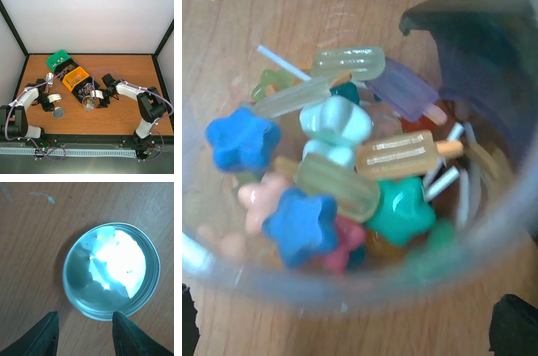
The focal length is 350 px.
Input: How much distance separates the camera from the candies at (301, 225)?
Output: about 100 mm
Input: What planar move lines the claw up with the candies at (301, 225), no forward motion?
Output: left 13 mm, up 18 mm
